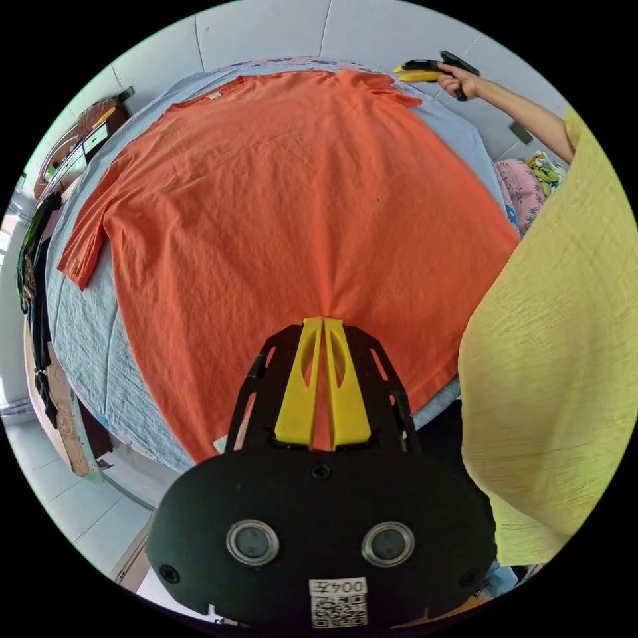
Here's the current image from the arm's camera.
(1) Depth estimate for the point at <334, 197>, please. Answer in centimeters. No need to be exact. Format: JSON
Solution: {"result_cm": 20}
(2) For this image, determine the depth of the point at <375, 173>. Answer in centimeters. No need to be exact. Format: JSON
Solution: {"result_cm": 21}
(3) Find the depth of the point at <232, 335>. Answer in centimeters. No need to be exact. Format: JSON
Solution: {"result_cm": 18}
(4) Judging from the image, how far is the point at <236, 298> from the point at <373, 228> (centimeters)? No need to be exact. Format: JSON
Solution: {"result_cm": 17}
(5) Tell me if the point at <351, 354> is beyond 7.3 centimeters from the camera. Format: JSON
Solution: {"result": true}
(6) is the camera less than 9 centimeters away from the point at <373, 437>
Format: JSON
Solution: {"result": true}
